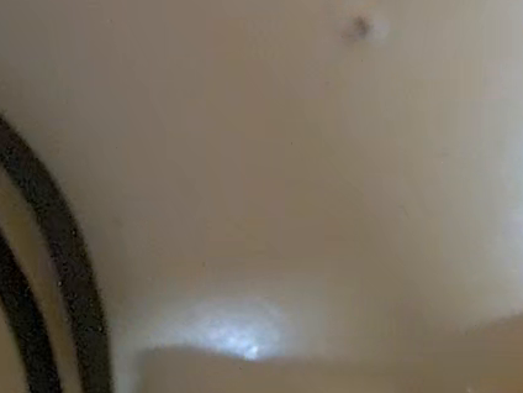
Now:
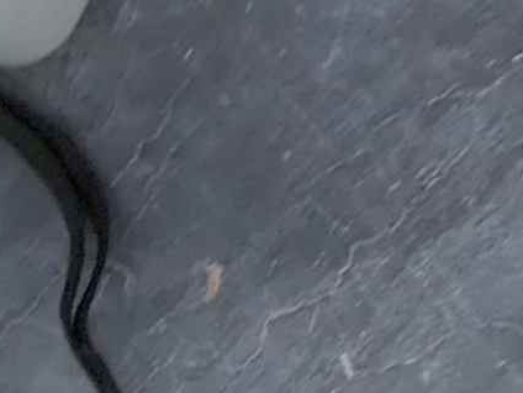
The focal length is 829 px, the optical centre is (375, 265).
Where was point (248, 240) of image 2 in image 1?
out of view
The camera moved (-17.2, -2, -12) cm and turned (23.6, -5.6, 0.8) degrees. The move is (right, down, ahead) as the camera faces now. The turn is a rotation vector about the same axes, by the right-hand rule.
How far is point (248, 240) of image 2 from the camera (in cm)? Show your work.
In image 1: out of view, so can't triangulate
Depth ~ 20.8 cm
